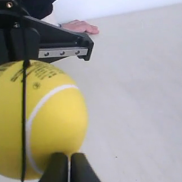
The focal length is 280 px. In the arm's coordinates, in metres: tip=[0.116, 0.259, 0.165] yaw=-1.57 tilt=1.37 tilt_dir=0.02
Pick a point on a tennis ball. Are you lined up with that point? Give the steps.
Tennis ball: at (27, 126)
Spot straight below the gripper: (70, 171)
Offset right in the image ≈ -0.016 m
Offset up in the image ≈ 0.004 m
Image right, in the arm's axes = (cos(yaw), sin(yaw)) = (cos(-1.57), sin(-1.57)) = (0.001, -1.000)
Image up, in the arm's axes = (-sin(yaw), cos(yaw)) = (1.000, 0.001)
Move = offset right * image right + offset up * image up = -0.016 * (0.001, -1.000) + 0.004 * (1.000, 0.001) = (0.004, 0.016) m
New position = tip + move = (0.116, 0.259) + (0.004, 0.016) = (0.120, 0.275) m
Length of the move = sqrt(0.004^2 + 0.016^2) = 0.016 m
Lined up (within 0.02 m)? 0.016 < 0.02, so yes
